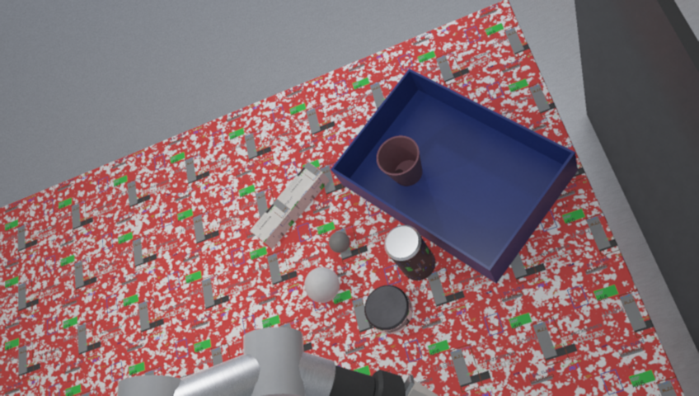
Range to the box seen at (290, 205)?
approximately 1.50 m
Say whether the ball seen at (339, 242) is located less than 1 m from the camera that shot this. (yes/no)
no
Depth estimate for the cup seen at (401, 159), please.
approximately 1.49 m
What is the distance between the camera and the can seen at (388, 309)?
approximately 1.35 m
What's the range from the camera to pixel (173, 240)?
approximately 1.61 m
